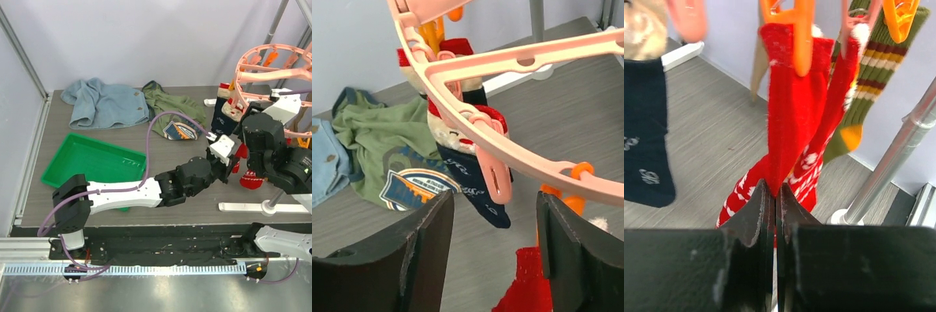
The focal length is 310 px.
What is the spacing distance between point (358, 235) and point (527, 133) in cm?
38.0

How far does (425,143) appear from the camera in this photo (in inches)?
22.12

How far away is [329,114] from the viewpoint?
0.772 m

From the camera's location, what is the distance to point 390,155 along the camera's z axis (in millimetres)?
582

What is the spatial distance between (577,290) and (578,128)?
1.804ft

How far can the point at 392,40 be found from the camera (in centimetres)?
67.2

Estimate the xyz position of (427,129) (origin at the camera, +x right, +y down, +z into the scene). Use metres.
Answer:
(-0.072, -0.047, 0.572)

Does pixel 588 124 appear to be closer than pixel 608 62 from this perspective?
Yes

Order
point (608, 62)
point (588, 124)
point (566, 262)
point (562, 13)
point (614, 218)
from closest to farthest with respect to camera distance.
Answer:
point (566, 262) → point (614, 218) → point (588, 124) → point (608, 62) → point (562, 13)

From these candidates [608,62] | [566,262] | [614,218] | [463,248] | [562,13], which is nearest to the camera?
[566,262]

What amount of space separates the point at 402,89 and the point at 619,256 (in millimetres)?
733

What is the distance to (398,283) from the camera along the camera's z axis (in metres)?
0.075

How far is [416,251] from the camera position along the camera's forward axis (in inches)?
3.56

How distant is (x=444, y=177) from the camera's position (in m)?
0.561

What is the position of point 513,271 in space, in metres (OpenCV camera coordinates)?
(0.075, 0.190, 0.497)

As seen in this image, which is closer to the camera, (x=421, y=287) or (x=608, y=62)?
(x=421, y=287)

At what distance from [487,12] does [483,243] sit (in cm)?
47.9

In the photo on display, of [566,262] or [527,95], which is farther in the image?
[527,95]

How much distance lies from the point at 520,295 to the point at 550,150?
0.416m

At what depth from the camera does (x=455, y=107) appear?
0.174 m

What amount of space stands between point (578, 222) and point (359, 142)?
58.8 centimetres

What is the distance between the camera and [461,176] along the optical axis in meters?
0.339

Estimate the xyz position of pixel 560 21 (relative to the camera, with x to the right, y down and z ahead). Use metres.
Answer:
(0.220, -0.321, 0.720)
